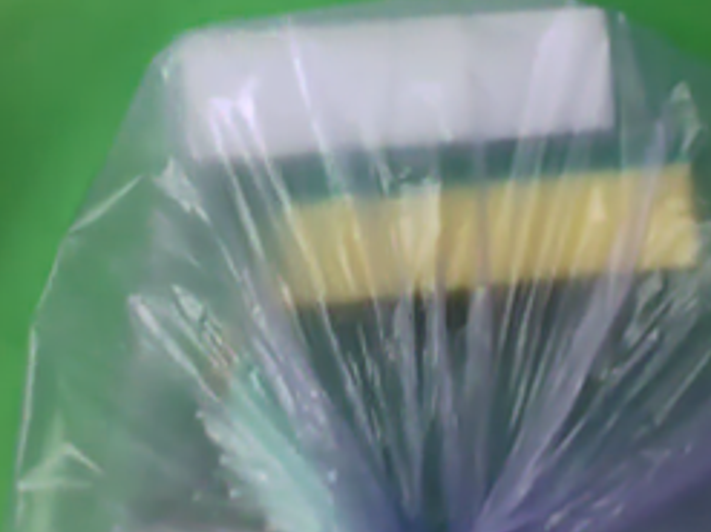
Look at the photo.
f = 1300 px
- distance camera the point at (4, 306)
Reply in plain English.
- From where the picture was taken, the point at (4, 306) is about 358 millimeters away.
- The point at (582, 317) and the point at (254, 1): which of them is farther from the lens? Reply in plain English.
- Of the point at (582, 317) and the point at (254, 1), the more distant from the viewpoint is the point at (254, 1).
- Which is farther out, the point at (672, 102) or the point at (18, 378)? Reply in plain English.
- For the point at (672, 102) versus the point at (18, 378), the deeper object is the point at (18, 378).
